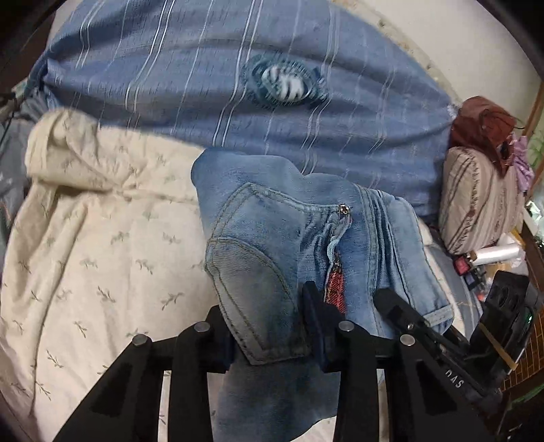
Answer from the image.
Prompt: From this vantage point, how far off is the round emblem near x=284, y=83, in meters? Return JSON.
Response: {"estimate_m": 0.278}

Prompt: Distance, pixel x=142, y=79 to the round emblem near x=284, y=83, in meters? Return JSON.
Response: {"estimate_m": 0.225}

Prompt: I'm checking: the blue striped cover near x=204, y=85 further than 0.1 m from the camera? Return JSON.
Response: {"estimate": true}

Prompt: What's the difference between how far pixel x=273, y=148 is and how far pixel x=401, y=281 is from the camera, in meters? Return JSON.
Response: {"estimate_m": 0.177}

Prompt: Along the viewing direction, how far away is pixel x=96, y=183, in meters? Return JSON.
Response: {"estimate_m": 0.203}

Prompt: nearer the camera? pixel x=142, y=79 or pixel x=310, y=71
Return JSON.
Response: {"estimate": "pixel x=142, y=79"}

